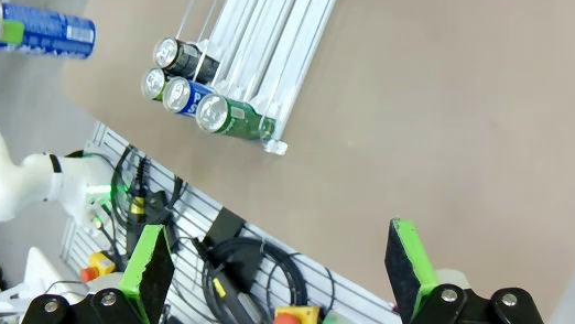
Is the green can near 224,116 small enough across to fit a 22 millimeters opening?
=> no
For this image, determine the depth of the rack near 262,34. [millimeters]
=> 671 millimeters
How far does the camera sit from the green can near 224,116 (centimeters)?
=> 51.0 centimeters
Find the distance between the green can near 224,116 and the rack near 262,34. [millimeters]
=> 212 millimeters
